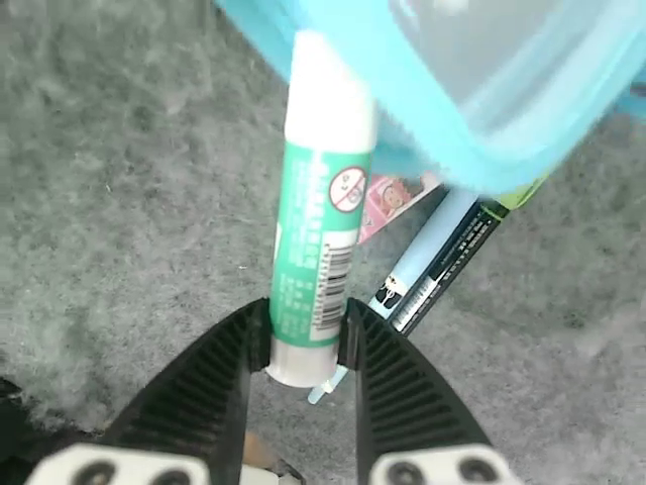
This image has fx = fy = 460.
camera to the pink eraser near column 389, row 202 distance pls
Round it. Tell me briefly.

Roughly 17 cm from the viewpoint.

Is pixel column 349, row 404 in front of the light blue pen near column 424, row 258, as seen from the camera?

No

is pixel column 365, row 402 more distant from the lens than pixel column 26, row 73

No

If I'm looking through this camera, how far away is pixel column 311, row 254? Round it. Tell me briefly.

Roughly 11 cm.

